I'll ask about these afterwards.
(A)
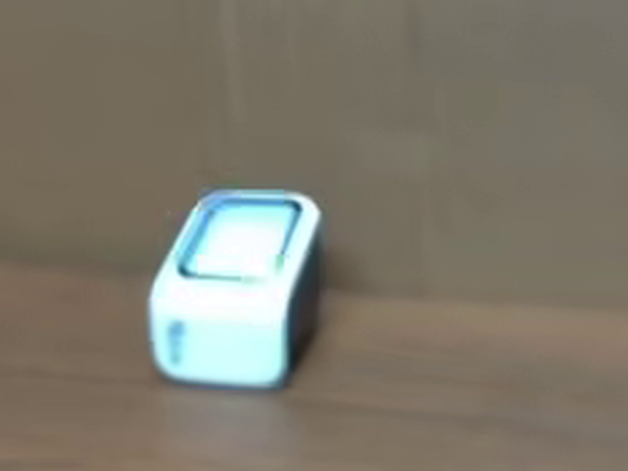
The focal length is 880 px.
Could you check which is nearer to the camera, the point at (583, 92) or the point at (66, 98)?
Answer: the point at (583, 92)
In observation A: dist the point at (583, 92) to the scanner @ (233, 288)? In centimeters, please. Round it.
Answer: approximately 26 centimeters
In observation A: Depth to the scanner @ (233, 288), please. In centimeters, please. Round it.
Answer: approximately 55 centimeters
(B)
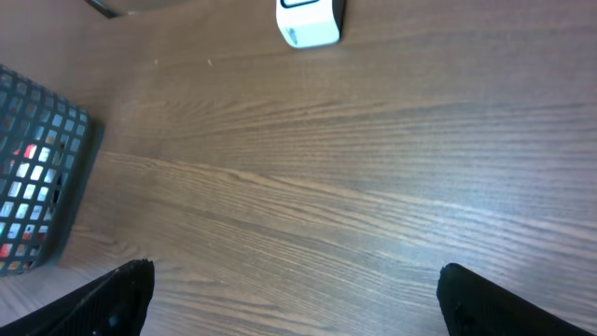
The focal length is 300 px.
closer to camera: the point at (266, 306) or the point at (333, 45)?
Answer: the point at (266, 306)
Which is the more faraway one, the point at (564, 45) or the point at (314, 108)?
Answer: the point at (314, 108)
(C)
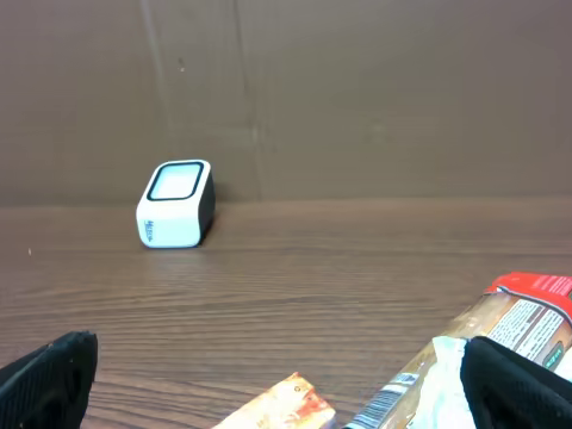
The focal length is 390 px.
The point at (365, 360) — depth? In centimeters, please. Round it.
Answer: approximately 33 centimeters
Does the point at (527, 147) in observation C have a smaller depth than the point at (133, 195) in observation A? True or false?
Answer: true
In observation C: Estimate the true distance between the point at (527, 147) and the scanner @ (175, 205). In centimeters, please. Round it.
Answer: approximately 50 centimeters
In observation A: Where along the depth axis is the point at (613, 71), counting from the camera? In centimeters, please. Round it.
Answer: approximately 57 centimeters
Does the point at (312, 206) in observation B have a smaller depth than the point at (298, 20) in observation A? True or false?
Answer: true
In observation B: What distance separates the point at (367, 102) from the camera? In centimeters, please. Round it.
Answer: approximately 41 centimeters
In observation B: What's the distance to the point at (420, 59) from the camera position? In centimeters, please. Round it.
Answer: approximately 39 centimeters
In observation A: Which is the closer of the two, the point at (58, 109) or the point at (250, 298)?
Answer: the point at (250, 298)
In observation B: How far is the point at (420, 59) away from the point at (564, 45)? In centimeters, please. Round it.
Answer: approximately 14 centimeters
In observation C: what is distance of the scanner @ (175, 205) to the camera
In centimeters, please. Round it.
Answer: approximately 52 centimeters
